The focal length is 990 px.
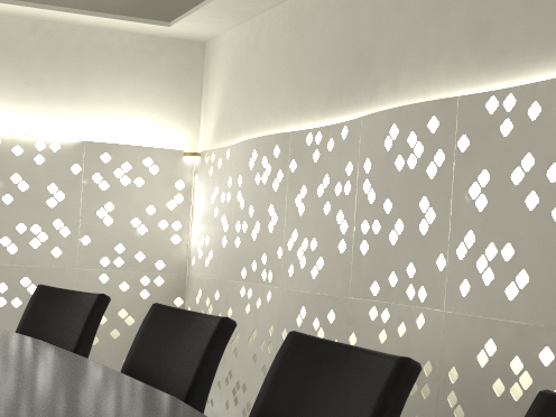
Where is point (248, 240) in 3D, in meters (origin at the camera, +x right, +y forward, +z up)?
(-0.14, 4.52, -0.15)

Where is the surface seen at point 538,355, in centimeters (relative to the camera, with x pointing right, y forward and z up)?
(67, 263, -38)

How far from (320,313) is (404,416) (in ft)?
2.20

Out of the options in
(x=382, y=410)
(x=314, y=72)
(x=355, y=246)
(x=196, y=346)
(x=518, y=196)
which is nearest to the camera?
(x=382, y=410)

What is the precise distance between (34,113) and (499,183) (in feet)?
9.52

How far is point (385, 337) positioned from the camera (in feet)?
11.4

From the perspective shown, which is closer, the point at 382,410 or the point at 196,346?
the point at 382,410

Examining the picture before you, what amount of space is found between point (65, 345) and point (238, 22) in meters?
2.58

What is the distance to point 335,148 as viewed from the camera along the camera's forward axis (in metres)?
3.82

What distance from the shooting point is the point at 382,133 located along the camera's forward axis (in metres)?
3.45

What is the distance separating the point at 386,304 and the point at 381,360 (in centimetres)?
185

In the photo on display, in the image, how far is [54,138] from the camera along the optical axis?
4.96 meters

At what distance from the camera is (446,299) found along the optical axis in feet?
9.99

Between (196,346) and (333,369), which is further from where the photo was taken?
(196,346)

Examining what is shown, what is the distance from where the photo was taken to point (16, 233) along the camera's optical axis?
4848 mm

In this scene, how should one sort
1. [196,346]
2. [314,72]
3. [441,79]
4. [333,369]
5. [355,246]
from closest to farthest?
[333,369] < [196,346] < [441,79] < [355,246] < [314,72]

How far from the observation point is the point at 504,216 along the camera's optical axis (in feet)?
9.26

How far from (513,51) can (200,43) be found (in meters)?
2.73

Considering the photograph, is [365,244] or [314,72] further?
[314,72]

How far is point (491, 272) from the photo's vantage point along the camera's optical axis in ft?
9.76

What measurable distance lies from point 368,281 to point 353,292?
3.7 inches

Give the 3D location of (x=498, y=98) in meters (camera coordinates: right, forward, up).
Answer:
(0.63, 2.93, 0.31)

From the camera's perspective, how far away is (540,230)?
2.68 m
